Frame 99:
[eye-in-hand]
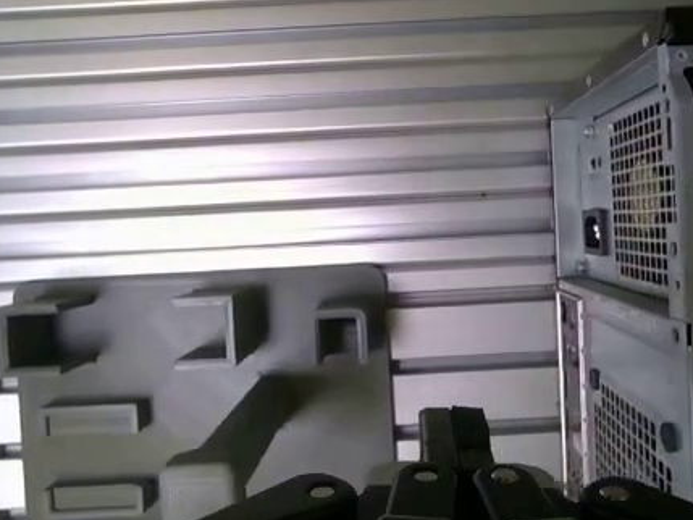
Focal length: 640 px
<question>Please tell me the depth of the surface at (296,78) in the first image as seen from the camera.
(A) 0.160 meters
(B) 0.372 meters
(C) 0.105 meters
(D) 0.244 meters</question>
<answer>B</answer>
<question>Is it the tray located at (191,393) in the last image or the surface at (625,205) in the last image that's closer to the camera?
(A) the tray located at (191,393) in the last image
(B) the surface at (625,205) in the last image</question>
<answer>B</answer>
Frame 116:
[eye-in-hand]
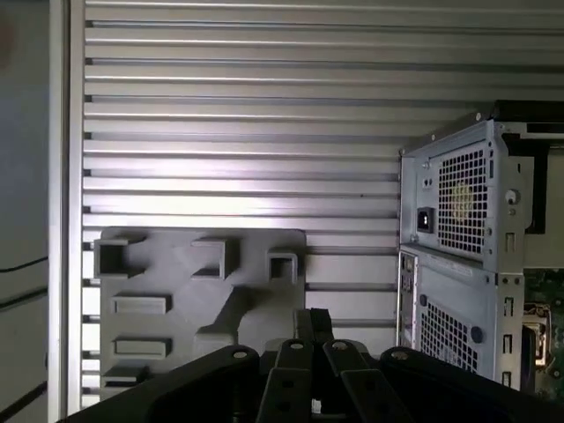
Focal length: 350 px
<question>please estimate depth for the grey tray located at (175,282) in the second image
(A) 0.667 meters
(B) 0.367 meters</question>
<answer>B</answer>
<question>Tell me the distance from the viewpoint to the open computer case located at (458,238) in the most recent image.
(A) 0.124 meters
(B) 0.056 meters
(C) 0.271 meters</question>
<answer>C</answer>
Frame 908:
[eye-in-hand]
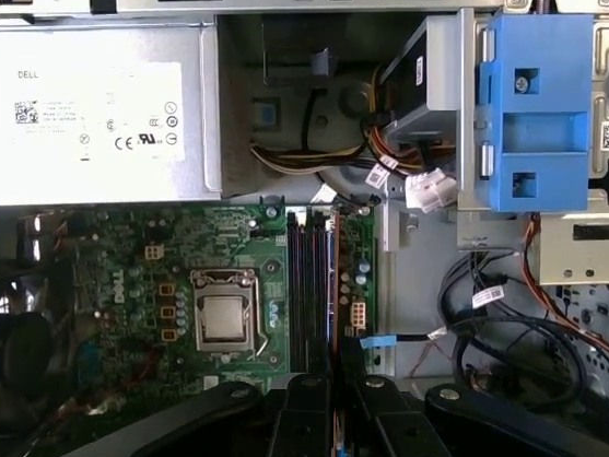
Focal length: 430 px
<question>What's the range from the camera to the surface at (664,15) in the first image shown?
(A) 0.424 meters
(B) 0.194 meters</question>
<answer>B</answer>
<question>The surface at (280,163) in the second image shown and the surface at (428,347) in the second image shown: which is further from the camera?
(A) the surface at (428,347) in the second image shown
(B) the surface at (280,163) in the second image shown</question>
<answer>B</answer>
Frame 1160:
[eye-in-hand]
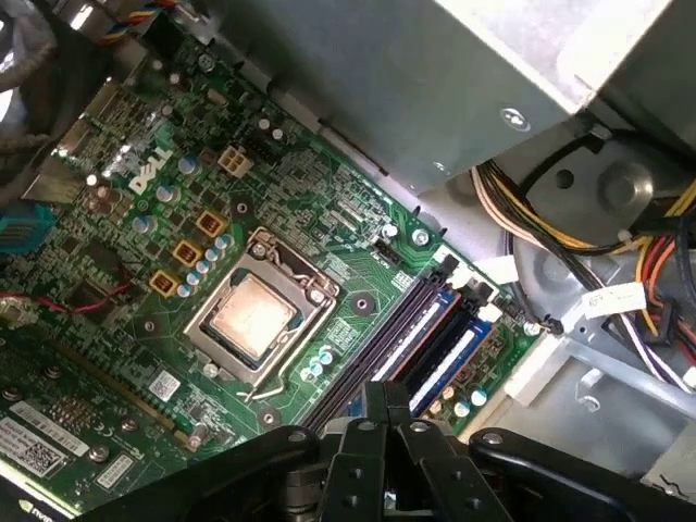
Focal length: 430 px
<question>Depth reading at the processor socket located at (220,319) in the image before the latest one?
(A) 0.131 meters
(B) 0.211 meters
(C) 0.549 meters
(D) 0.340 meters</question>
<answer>D</answer>
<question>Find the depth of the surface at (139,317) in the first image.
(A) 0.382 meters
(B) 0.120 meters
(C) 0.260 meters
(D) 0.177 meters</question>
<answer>A</answer>
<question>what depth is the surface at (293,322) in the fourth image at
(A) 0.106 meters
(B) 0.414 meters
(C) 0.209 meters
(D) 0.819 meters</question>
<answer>C</answer>
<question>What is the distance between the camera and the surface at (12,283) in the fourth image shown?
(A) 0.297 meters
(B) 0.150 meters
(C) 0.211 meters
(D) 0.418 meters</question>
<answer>C</answer>
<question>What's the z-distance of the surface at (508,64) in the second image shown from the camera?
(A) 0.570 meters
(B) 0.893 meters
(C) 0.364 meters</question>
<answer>C</answer>
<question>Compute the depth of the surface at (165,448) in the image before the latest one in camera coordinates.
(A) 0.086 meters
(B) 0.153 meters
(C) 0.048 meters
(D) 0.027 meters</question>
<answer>A</answer>
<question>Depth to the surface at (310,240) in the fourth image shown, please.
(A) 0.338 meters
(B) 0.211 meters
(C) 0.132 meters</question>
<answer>B</answer>
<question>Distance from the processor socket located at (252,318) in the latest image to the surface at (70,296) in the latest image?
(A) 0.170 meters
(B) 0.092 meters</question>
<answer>B</answer>
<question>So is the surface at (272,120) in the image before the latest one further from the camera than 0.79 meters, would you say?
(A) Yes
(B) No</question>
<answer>B</answer>
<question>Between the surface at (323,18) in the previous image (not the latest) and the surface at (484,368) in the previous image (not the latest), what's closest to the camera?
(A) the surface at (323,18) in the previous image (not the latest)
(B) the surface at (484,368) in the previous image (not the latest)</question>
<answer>A</answer>
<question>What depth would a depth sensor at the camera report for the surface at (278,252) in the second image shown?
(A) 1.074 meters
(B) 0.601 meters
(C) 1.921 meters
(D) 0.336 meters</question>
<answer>D</answer>
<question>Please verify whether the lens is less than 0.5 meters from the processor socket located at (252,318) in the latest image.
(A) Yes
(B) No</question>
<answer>A</answer>
